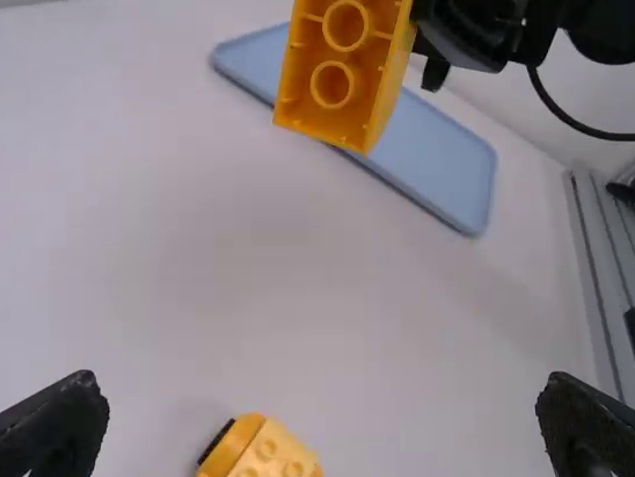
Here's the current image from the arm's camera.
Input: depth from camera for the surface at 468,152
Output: 65.7 centimetres.
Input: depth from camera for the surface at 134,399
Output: 23.9 centimetres.
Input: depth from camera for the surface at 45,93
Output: 36.4 centimetres.
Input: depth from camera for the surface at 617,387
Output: 41.6 centimetres.
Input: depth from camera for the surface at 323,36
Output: 12.7 centimetres.
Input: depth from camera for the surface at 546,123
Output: 79.6 centimetres.
